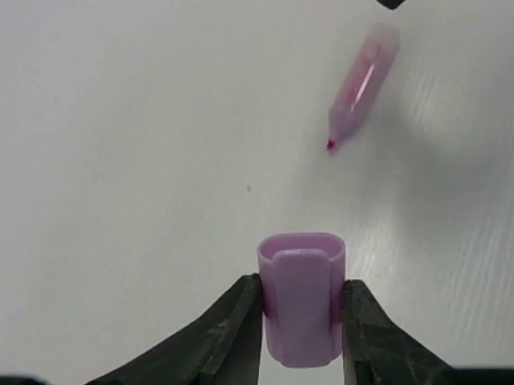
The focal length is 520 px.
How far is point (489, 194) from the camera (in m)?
0.343
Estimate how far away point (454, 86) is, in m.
0.367
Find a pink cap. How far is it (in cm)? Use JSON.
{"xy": [301, 265], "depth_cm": 13.4}
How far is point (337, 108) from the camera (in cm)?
37.0
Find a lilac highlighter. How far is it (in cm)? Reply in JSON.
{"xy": [363, 82], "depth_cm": 37.2}
